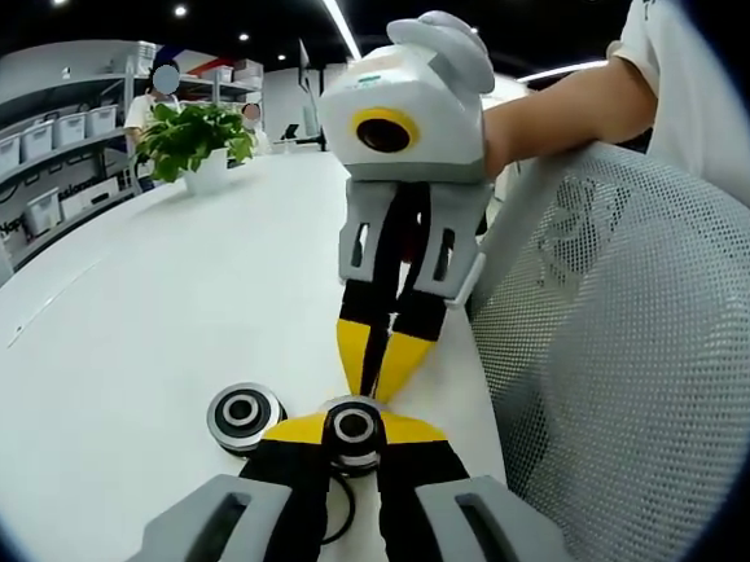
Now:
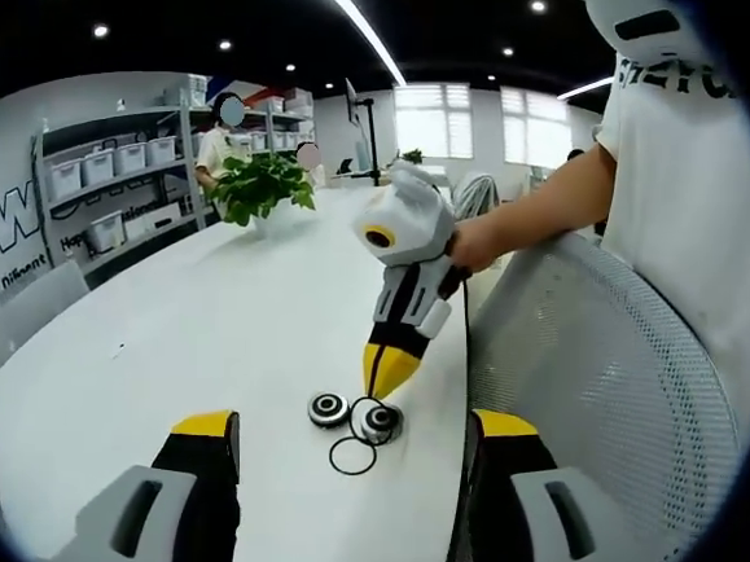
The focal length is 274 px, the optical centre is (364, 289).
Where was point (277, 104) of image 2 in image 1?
[226, 73]
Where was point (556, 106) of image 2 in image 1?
[515, 88]
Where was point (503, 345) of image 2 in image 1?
[520, 297]
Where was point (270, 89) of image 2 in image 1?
[220, 60]
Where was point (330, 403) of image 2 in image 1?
[247, 408]
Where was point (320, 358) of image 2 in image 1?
[241, 326]
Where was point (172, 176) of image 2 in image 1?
[112, 150]
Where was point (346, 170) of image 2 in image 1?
[291, 135]
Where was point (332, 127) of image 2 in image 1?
[280, 99]
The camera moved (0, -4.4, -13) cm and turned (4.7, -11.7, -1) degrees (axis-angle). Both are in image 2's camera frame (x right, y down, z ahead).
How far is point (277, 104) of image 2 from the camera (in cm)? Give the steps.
Match in image 1: (226, 73)
Lens distortion: too large to triangulate
Depth by eye ≈ 308.1 cm
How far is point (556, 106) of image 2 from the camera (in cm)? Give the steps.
Match in image 1: (515, 88)
Lens distortion: too large to triangulate
Depth by eye ≈ 377.8 cm
